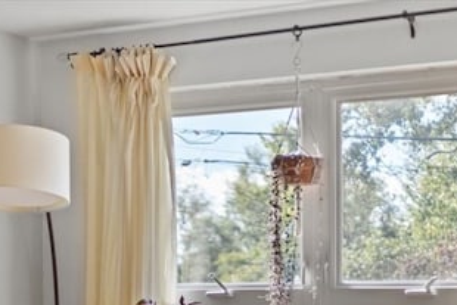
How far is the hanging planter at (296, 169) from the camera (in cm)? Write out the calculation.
Endpoints: (271, 167), (320, 169)
Actual size ≈ 21.2 cm
Size in the image = √((320 - 271)² + (169 - 167)²) = 49 px
Focal length ≈ 1180 px
Depth = focal length · actual size / size in the image = 1180 · 21.2 / 49 = 510.5 cm
